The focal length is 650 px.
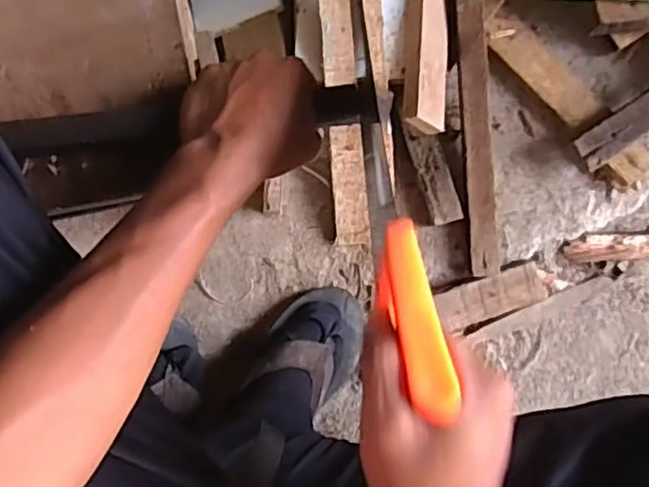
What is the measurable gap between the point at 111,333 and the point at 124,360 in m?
0.016

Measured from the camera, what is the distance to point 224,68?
434 millimetres

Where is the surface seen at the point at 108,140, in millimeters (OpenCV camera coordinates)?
(-160, -75, 458)

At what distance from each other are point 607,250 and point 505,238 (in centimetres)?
11.2

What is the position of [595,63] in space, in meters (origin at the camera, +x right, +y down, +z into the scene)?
(0.287, -0.195, 0.729)

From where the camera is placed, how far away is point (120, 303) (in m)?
0.322

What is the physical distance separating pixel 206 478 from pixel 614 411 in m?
0.317

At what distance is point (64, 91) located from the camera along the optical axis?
474 millimetres

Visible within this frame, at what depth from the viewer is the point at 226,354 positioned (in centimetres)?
67.7

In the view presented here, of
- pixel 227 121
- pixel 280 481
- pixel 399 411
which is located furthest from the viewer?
pixel 280 481

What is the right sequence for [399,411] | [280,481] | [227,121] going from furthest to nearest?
[280,481], [227,121], [399,411]

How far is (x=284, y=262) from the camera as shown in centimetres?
69.3

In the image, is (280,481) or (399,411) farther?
(280,481)

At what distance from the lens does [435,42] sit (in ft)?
2.184

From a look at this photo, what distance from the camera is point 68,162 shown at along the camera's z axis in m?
0.470

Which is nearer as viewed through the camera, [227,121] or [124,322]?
[124,322]

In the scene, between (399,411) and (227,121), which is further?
(227,121)

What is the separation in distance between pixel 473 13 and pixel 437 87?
3.50 inches

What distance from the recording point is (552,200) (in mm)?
715

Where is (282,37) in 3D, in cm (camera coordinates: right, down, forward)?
(-4.6, -21.4, 66.7)

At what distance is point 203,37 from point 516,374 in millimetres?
495

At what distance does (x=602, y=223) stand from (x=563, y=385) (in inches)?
7.05

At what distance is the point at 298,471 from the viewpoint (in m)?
0.546
